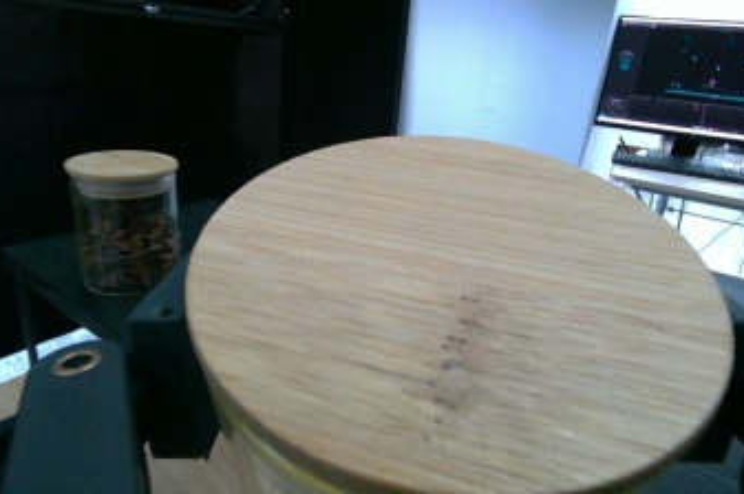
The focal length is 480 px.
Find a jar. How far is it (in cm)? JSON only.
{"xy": [122, 184], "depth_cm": 29.8}
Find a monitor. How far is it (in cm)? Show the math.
Position in the image: (707, 80)
Edge pixels: (715, 141), (722, 22)
Size in the image = sqrt((722 - 715)^2 + (141 - 22)^2) = 119 px
Real size: about 36.0 cm
Distance from the camera = focal length * real size / size in the image = 480 * 36.0 / 119 = 145.2 cm
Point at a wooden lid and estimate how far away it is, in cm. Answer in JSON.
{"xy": [462, 331], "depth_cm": 6.3}
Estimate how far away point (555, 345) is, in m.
0.062
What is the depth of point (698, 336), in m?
0.063
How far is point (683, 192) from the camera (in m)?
1.304
